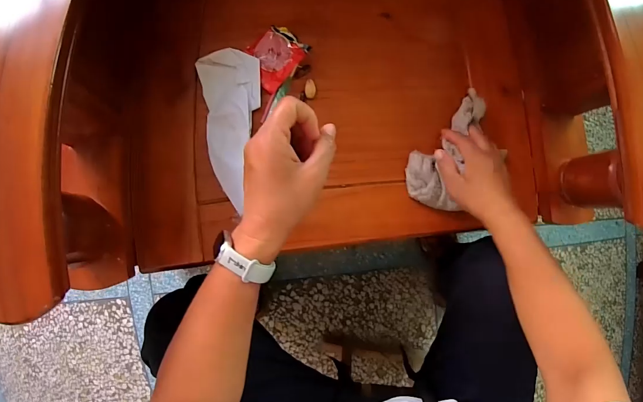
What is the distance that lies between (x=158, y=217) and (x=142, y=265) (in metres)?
0.066

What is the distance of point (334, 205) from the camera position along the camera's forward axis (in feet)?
1.503

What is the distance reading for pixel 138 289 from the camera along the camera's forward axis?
79.8cm

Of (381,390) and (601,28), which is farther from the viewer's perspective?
(381,390)

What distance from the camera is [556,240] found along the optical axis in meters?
0.895

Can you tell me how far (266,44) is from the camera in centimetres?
45.5

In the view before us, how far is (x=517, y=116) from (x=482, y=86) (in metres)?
0.072

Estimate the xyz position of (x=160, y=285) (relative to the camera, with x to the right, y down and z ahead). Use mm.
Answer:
(-400, 184, 798)

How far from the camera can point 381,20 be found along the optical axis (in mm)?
492

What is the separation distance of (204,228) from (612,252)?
4.043ft

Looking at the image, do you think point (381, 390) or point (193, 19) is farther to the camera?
point (381, 390)

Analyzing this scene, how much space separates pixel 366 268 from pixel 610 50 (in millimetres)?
688

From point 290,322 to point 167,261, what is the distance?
1.495 ft

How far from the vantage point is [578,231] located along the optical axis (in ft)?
2.972

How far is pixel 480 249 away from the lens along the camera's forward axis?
0.468 m

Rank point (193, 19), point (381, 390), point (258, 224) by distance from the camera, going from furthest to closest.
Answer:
point (381, 390) > point (193, 19) > point (258, 224)

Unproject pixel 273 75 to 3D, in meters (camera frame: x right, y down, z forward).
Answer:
(-0.069, -0.162, 0.453)

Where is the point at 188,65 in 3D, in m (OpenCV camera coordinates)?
(-0.193, -0.187, 0.455)

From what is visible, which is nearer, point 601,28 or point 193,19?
point 601,28

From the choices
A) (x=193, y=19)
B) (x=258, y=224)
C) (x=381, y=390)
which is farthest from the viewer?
(x=381, y=390)

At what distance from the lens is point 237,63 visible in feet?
1.461

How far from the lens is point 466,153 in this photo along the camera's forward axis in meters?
0.412

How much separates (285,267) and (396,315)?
0.969 ft
